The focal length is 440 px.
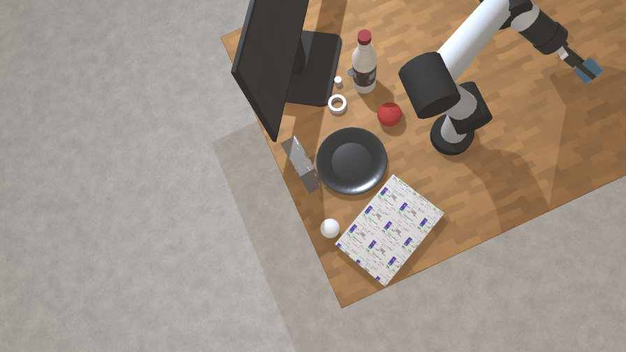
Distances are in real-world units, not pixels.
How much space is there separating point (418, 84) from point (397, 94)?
17.38 inches

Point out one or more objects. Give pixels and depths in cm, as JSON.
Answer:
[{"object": "monitor", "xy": [277, 59], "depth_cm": 91.1}, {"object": "cube", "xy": [590, 67], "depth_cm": 98.5}, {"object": "box", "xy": [302, 164], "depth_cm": 96.8}, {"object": "book", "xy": [389, 230], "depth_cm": 105.8}]

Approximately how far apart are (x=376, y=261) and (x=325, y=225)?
148mm

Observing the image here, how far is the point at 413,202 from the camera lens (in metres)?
1.068

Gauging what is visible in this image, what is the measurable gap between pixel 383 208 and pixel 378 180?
0.243 feet

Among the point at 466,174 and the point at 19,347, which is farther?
the point at 19,347

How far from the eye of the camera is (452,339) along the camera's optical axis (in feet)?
5.708

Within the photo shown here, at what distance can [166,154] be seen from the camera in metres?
2.084

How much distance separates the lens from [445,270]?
5.936 feet

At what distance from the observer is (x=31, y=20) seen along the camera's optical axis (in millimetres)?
2378

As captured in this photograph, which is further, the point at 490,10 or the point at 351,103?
the point at 351,103

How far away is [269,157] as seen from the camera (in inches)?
79.62

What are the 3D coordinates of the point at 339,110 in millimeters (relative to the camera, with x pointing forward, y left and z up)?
(1158, -69, 174)

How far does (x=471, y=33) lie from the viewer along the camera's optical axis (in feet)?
2.626

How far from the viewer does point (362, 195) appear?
111.2 centimetres

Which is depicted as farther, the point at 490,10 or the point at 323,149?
the point at 323,149

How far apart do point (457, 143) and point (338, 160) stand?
29.8cm

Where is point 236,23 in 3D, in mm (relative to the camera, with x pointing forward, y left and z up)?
(2227, 387, 772)
